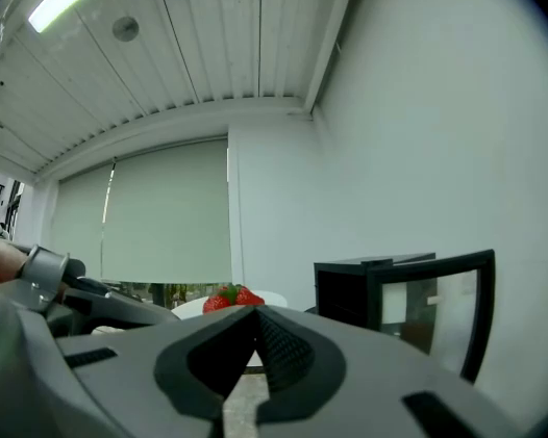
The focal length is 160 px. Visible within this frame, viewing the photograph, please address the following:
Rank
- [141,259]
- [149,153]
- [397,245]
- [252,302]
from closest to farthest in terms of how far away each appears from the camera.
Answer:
[252,302] → [397,245] → [141,259] → [149,153]

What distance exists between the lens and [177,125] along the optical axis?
160.7cm

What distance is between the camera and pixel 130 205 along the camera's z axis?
1.510 meters

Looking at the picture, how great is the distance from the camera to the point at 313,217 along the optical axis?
151.9cm

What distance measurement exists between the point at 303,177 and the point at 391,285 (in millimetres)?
1418

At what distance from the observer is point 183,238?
1491 mm

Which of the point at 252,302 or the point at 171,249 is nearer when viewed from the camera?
the point at 252,302

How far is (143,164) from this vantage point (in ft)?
5.449

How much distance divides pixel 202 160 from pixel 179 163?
30.7cm

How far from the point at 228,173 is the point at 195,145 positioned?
787 millimetres

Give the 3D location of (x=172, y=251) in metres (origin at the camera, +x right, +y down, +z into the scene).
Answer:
(-1.076, 0.341, 1.446)

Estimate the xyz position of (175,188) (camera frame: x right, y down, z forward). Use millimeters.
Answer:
(-1146, -365, 1618)

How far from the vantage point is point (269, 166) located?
1.606 metres

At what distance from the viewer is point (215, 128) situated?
1780 mm

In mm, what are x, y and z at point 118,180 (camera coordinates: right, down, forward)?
(-2162, -571, 1572)

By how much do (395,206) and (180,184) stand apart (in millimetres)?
2051

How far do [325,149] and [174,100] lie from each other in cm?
195.5

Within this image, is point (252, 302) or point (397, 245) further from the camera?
point (397, 245)

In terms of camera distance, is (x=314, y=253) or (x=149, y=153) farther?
(x=149, y=153)

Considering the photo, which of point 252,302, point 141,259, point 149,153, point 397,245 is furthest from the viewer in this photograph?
point 149,153

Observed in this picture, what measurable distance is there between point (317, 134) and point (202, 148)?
1442mm

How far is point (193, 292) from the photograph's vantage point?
1376 millimetres

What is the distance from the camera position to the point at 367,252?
3.885 feet
